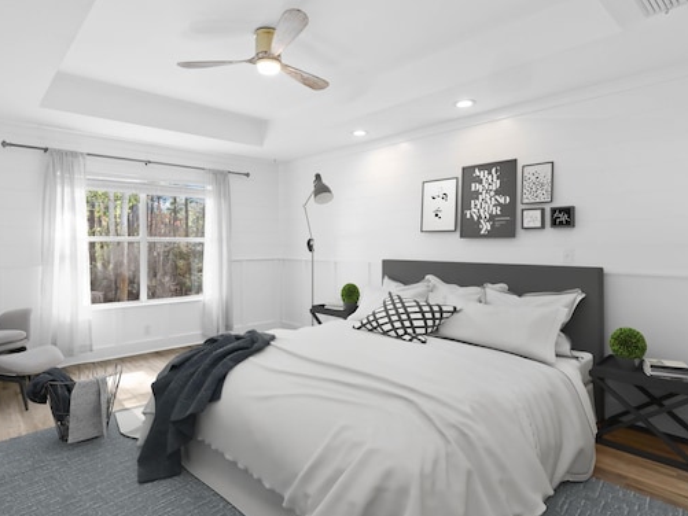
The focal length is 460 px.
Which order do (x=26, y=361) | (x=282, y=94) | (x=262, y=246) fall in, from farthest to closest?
(x=262, y=246), (x=282, y=94), (x=26, y=361)

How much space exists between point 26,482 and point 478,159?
13.0 feet

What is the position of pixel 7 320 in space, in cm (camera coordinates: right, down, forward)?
(-297, 55, 403)

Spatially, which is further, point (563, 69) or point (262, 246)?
point (262, 246)

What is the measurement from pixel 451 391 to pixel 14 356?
342 centimetres

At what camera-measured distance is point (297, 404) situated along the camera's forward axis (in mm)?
2139

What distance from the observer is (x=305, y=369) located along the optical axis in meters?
2.51

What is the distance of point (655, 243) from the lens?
10.5ft

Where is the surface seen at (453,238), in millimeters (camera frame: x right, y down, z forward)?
(1030, -192, 4368)

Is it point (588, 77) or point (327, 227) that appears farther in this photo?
point (327, 227)

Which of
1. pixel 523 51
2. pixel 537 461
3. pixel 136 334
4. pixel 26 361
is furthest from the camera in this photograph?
pixel 136 334

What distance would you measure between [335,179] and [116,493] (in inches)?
157

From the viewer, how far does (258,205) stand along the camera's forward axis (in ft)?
20.3

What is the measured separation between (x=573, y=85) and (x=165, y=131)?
363 centimetres

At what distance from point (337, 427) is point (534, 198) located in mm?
2712

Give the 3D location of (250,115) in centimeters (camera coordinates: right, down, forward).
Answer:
(-103, -156, 499)

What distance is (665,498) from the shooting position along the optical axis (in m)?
2.45

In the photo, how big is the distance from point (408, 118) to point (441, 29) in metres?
1.26

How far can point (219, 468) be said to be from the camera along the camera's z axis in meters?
2.46

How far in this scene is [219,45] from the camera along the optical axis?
3136 mm

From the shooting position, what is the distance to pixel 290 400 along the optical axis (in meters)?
2.18

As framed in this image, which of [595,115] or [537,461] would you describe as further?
[595,115]

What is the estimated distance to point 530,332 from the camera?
3030 mm
